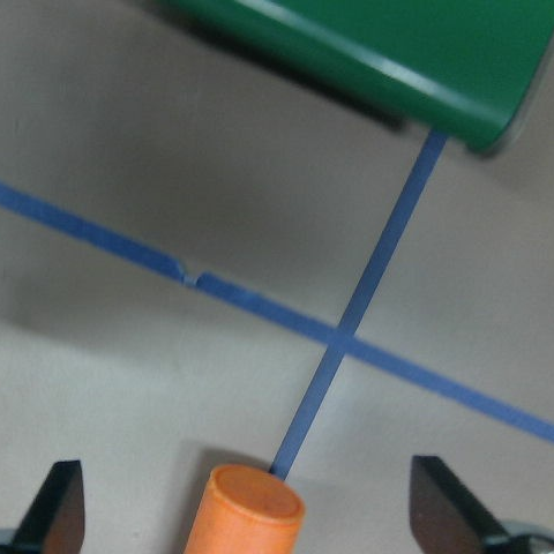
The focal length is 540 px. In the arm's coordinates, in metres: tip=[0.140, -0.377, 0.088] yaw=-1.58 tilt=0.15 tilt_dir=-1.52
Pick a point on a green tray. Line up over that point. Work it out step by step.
Green tray: at (449, 64)
Where the gripper would land: (198, 380)
Gap right in the image ~ 0.077 m
Gap up in the image ~ 0.126 m
Image right, in the arm's axes = (cos(yaw), sin(yaw)) = (cos(-1.58), sin(-1.58)) = (-0.009, -1.000)
Image up, in the arm's axes = (-sin(yaw), cos(yaw)) = (1.000, -0.009)
Move = gap right * image right + gap up * image up = 0.077 * (-0.009, -1.000) + 0.126 * (1.000, -0.009) = (0.125, -0.078) m
Goal = tip + move = (0.140, -0.377) + (0.125, -0.078) = (0.265, -0.455) m
Length of the move = sqrt(0.125**2 + (-0.078)**2) = 0.147 m
Already lined up (within 0.02 m)? 0.147 >= 0.02, so no
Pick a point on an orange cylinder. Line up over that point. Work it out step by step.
Orange cylinder: at (249, 513)
Where the gripper would land: (198, 380)
Gap right in the image ~ 0.013 m
Gap up in the image ~ -0.042 m
Image right, in the arm's axes = (cos(yaw), sin(yaw)) = (cos(-1.58), sin(-1.58)) = (-0.009, -1.000)
Image up, in the arm's axes = (-sin(yaw), cos(yaw)) = (1.000, -0.009)
Move = gap right * image right + gap up * image up = 0.013 * (-0.009, -1.000) + (-0.042) * (1.000, -0.009) = (-0.042, -0.013) m
Goal = tip + move = (0.140, -0.377) + (-0.042, -0.013) = (0.098, -0.390) m
Length of the move = sqrt((-0.042)**2 + (-0.013)**2) = 0.044 m
Already lined up (within 0.02 m)? 0.044 >= 0.02, so no
